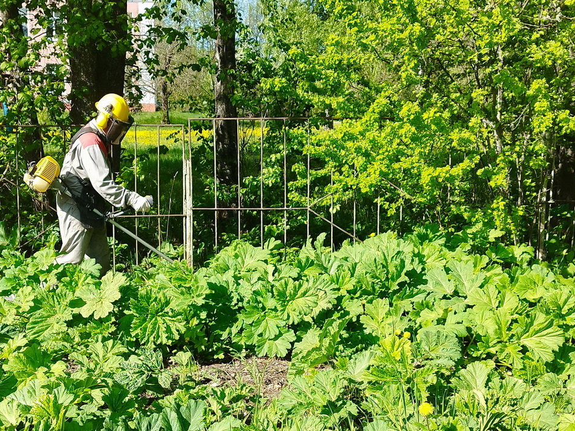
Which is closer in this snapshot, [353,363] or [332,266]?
[353,363]

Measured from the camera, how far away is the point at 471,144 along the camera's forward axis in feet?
20.2

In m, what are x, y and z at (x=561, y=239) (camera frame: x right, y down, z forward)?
(2.86, 0.25, 7.30)

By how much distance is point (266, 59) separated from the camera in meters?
8.03

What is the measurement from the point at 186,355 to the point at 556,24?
471 centimetres

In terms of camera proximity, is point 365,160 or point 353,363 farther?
point 365,160

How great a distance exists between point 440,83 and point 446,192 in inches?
50.9

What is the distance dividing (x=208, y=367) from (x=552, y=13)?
15.9 ft

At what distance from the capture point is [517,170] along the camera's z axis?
6658 millimetres

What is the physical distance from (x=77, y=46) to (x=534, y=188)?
4.73 m

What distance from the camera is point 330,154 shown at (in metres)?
6.68

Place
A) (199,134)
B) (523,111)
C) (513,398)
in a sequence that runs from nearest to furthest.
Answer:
(513,398) → (523,111) → (199,134)

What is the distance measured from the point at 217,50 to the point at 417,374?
576 centimetres

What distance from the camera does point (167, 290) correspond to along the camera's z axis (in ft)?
14.1

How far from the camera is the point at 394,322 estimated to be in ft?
13.1

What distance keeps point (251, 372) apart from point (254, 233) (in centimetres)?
393

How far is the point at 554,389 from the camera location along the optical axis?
3.61 m

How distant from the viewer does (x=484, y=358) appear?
4220mm

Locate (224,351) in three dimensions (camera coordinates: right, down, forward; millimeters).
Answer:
(-423, 910, 4547)

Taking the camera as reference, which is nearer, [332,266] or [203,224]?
[332,266]

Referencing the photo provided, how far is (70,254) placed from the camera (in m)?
5.83

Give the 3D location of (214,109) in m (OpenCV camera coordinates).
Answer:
(-0.94, -1.37, 8.80)

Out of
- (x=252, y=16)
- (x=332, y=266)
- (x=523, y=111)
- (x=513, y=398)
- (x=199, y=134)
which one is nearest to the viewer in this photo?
(x=513, y=398)
